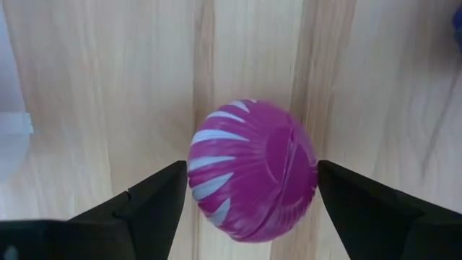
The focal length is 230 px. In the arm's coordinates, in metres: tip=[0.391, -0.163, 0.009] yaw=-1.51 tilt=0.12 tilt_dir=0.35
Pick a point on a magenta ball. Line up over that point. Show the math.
Magenta ball: at (253, 170)
Going straight down, the gripper lands at: (254, 173)
Error right in the picture ≈ -0.002 m
Error up in the picture ≈ 0.013 m
Picture right, in the arm's axes = (cos(yaw), sin(yaw)) = (cos(-1.51), sin(-1.51)) = (0.061, -0.998)
Picture up, in the arm's axes = (-sin(yaw), cos(yaw)) = (0.998, 0.061)
Move = error right · picture right + error up · picture up = -0.002 · (0.061, -0.998) + 0.013 · (0.998, 0.061) = (0.013, 0.003) m
Target = tip + move = (0.391, -0.163) + (0.013, 0.003) = (0.404, -0.160) m
Length of the move = √(0.013² + 0.003²) = 0.013 m
Lined up before the move (within 0.02 m)? 0.013 < 0.02, so yes
